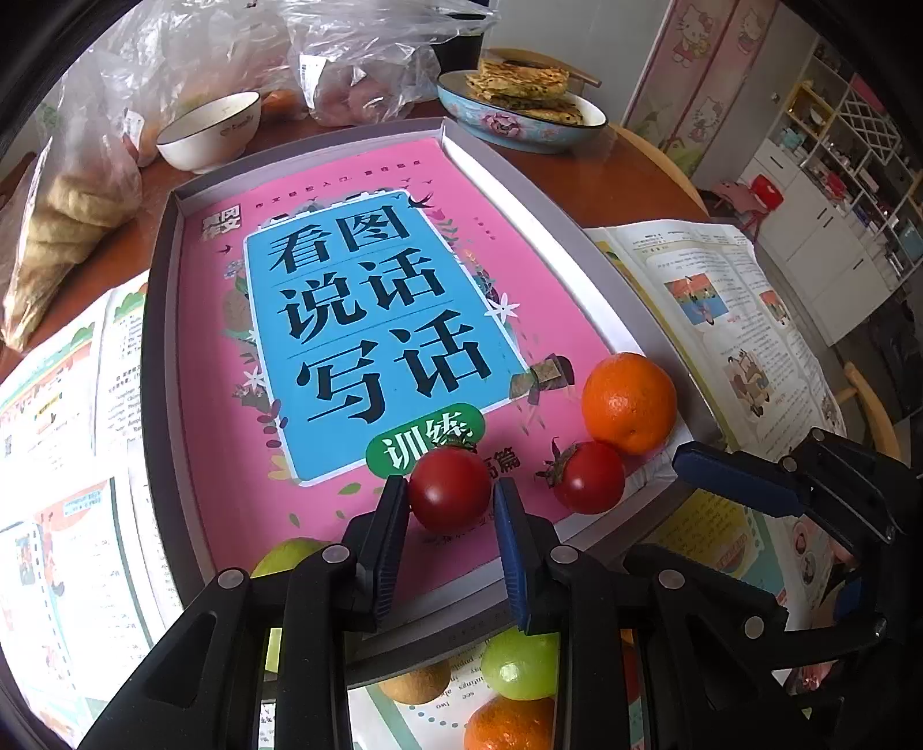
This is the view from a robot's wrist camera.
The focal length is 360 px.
Operator: How wide must the gripper open to fit around the red cherry tomato at [450, 483] (cm)?
Robot: 2.7 centimeters
Operator: How far back from the lens is the orange at [629, 397] (cm)?
Robot: 12.3 centimeters
